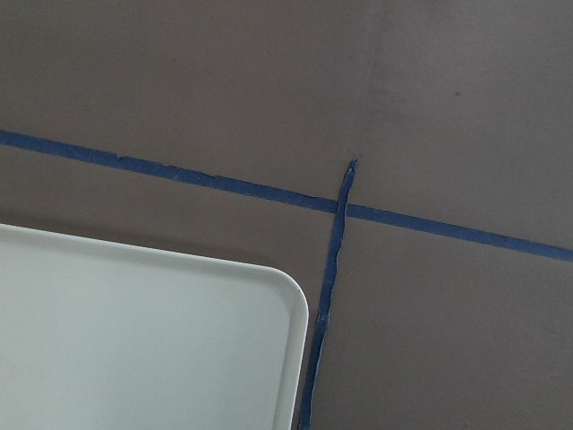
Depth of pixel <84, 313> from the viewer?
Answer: 284 millimetres
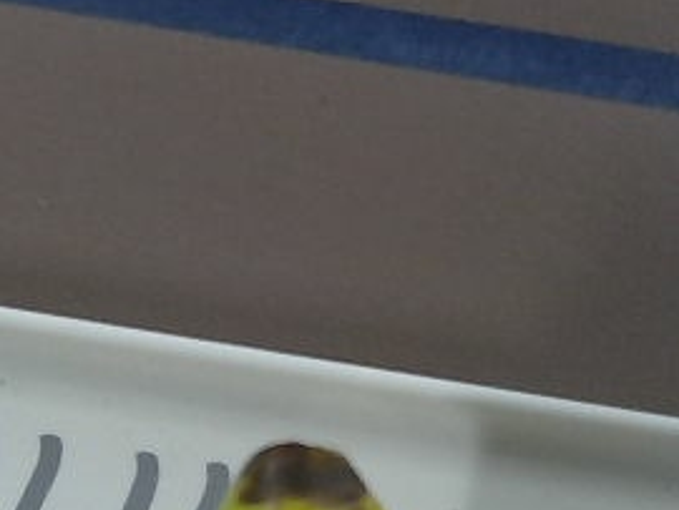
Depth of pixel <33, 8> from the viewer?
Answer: 203 millimetres
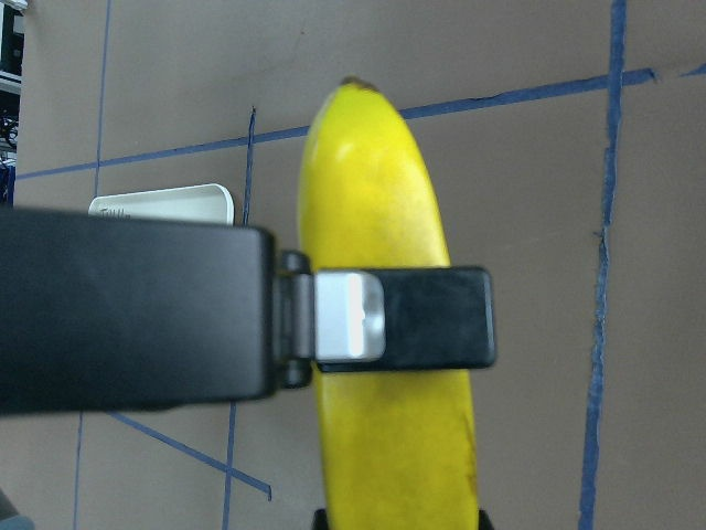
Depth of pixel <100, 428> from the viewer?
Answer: 819 millimetres
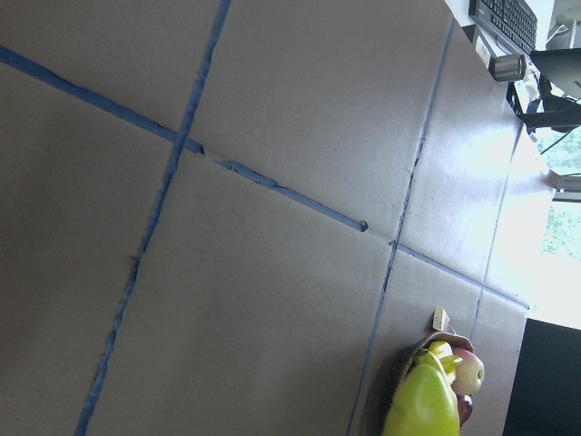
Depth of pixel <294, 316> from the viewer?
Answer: 501 millimetres
